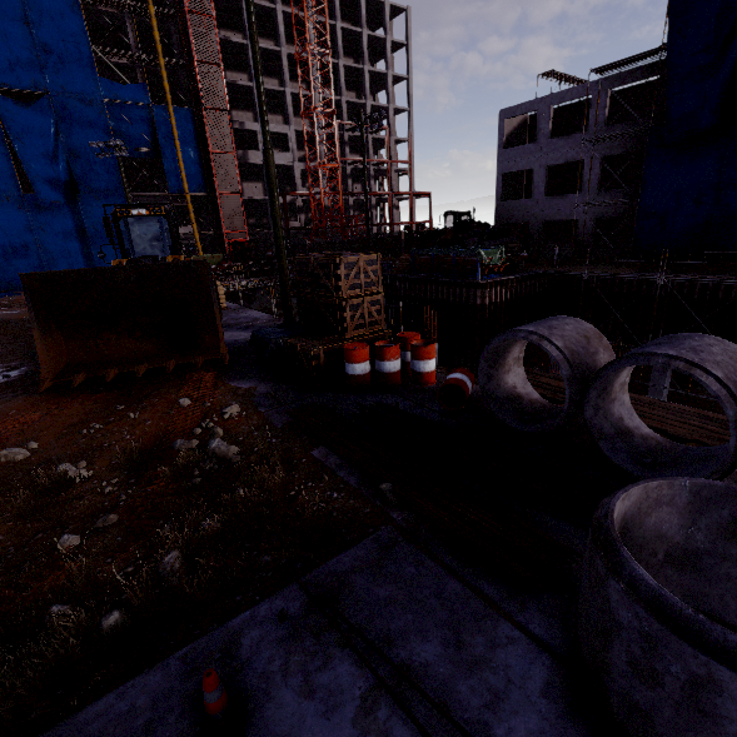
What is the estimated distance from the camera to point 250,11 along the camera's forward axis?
11.4m

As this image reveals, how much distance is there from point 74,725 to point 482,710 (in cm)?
293

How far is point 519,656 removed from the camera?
315 cm

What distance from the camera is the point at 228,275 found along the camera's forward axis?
41.2m

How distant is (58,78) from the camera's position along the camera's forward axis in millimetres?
34776

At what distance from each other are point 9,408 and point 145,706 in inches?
309

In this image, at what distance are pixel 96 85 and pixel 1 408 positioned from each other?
42274mm

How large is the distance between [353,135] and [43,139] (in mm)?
35321

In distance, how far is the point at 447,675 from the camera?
3051 mm

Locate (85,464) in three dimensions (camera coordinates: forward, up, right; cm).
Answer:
(621, -149, -439)

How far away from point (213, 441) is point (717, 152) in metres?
29.3

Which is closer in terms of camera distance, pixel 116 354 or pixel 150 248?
pixel 116 354

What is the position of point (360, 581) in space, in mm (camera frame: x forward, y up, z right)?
(3915, -2080, -76)

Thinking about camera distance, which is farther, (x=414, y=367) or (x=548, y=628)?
(x=414, y=367)

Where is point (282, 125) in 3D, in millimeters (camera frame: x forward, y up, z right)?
(48734, 29533, -10528)

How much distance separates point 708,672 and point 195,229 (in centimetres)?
4857

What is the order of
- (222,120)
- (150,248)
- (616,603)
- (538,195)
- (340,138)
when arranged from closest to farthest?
(616,603) → (150,248) → (538,195) → (222,120) → (340,138)

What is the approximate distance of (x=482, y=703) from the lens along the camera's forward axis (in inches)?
112

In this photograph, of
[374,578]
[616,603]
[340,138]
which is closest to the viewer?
[616,603]

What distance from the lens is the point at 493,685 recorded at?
9.73 ft

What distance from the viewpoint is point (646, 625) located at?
7.27 ft

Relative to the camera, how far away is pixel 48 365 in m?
8.44
